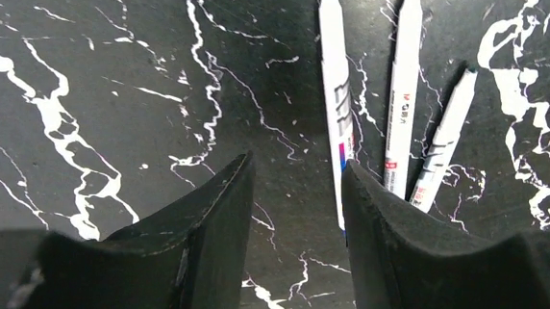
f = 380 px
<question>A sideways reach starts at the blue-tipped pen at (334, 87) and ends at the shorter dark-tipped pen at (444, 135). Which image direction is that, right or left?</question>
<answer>right</answer>
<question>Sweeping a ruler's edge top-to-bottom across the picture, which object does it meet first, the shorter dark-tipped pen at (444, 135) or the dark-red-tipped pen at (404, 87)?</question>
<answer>the dark-red-tipped pen</answer>
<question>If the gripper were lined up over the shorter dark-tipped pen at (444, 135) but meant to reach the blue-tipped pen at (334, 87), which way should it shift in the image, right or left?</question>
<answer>left</answer>
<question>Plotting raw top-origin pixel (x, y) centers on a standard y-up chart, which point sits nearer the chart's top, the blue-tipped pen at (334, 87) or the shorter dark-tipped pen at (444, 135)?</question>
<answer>the shorter dark-tipped pen</answer>
